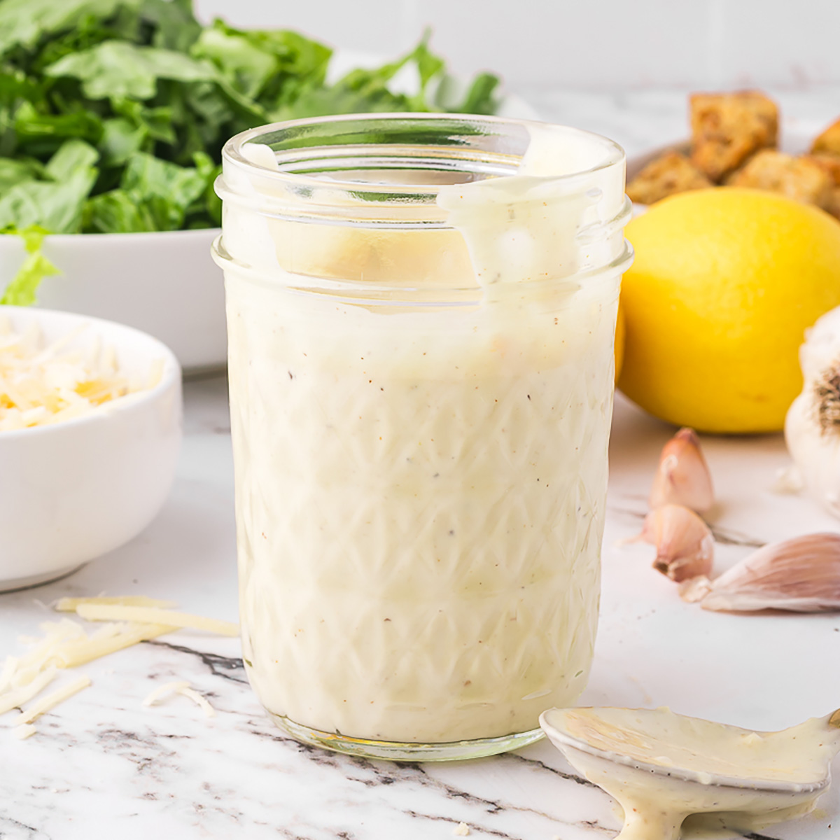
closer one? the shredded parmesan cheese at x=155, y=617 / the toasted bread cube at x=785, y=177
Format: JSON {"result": "shredded parmesan cheese"}
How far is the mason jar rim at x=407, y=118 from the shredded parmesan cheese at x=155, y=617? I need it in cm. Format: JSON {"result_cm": 10.2}
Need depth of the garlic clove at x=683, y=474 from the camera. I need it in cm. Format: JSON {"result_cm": 37.1}
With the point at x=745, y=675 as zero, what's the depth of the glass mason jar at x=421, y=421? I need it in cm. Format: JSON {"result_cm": -4.6}
